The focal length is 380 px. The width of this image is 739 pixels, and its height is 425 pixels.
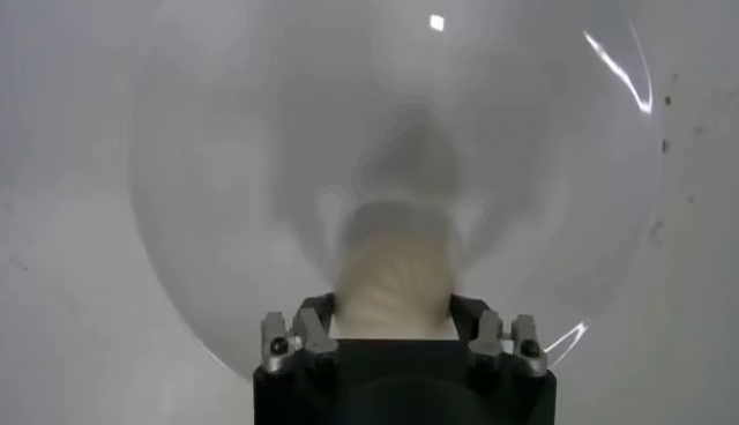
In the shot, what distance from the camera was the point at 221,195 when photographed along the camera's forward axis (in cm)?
22.7

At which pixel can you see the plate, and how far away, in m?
(231,173), 0.229 m

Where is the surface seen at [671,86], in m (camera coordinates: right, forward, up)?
(0.202, 0.257, 0.089)

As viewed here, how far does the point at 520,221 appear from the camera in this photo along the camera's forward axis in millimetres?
256

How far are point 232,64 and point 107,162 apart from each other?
0.096 m

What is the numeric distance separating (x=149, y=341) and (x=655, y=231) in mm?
348

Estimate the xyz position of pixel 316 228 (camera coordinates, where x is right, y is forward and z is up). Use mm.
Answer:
(-36, 242, -7)

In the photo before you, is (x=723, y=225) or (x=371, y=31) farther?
(x=723, y=225)

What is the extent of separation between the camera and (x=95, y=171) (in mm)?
228

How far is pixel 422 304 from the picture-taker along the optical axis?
0.762 ft

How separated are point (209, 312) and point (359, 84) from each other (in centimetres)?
16.6

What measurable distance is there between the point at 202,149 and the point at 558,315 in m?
0.255

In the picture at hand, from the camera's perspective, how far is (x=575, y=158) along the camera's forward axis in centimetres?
25.3

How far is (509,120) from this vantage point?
9.73 inches

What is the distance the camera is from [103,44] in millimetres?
222

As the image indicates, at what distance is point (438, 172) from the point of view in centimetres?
24.4
